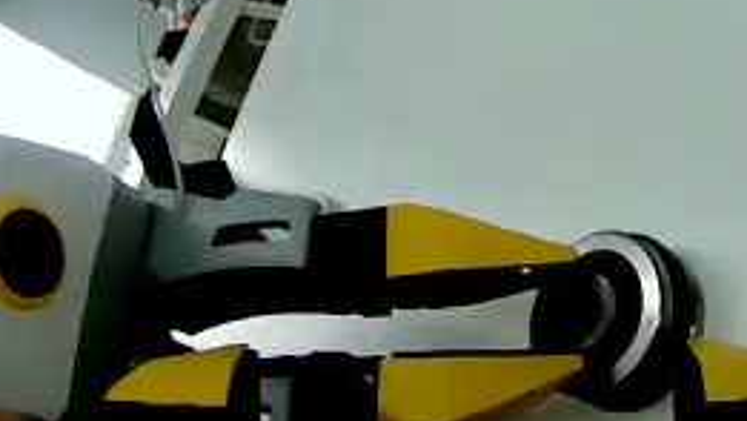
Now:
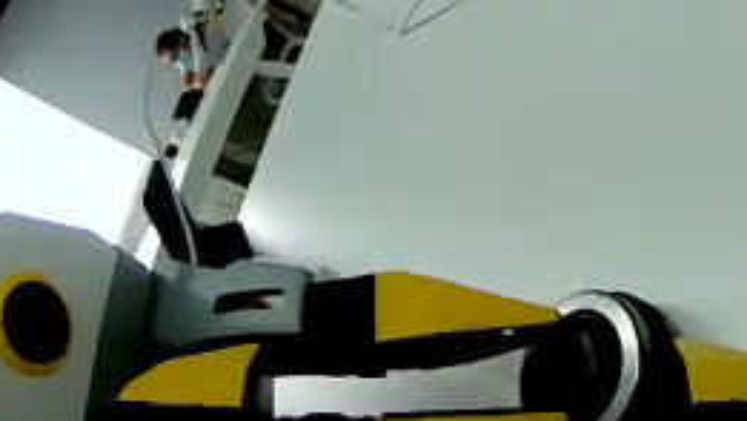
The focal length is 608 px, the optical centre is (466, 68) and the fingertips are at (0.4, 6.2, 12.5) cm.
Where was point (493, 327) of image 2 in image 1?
[510, 265]
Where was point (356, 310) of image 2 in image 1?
[365, 245]
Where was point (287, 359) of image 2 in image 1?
[290, 295]
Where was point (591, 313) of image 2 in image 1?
[609, 254]
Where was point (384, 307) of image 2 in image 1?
[396, 242]
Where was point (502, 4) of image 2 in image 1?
out of view
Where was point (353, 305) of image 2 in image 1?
[362, 239]
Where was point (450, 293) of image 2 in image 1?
[465, 228]
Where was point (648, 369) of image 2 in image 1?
[669, 314]
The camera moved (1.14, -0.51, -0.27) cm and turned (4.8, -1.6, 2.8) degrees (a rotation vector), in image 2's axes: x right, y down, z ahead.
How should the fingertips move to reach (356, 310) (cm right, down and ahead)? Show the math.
In image 1: (365, 245)
Lens distortion: too large to triangulate
Depth by eye ≈ 14.8 cm
Right of the camera ≈ -2.9 cm
Down from the camera ≈ 6.3 cm
From the fingertips = (right, down, depth) − fingertips = (-2.9, 6.3, 14.8) − (0.4, 6.2, 12.5) = (-3.3, 0.1, 2.3) cm
Would the fingertips close on that exact spot? no
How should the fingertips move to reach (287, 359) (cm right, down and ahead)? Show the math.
In image 1: (290, 295)
Lens distortion: too large to triangulate
Depth by eye ≈ 15.0 cm
Right of the camera ≈ -5.0 cm
Down from the camera ≈ 8.1 cm
From the fingertips = (right, down, depth) − fingertips = (-5.0, 8.1, 15.0) − (0.4, 6.2, 12.5) = (-5.4, 1.9, 2.5) cm
Would the fingertips close on that exact spot? no
